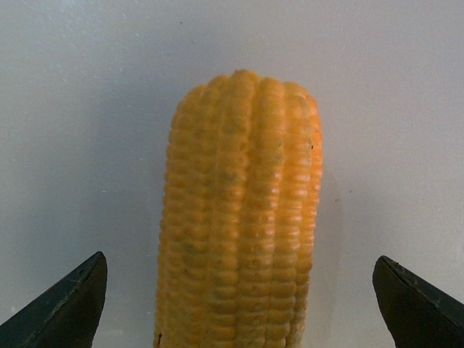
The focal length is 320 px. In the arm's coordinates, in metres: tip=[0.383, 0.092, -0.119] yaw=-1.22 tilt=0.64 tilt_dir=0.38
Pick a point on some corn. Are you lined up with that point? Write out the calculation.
Corn: at (237, 181)
Where the gripper would land if it went straight down: (238, 265)
Error right in the picture ≈ -0.002 m
Error up in the picture ≈ 0.024 m
Picture right, in the arm's axes = (cos(yaw), sin(yaw)) = (cos(-1.22), sin(-1.22)) = (0.344, -0.939)
Picture up, in the arm's axes = (-sin(yaw), cos(yaw)) = (0.939, 0.344)
Move = error right × picture right + error up × picture up = -0.002 × (0.344, -0.939) + 0.024 × (0.939, 0.344) = (0.022, 0.010) m
Goal = tip + move = (0.383, 0.092) + (0.022, 0.010) = (0.405, 0.102) m
Distance to move = √(0.022² + 0.010²) = 0.024 m
Lined up (within 0.02 m)? 0.024 ≥ 0.02, so no
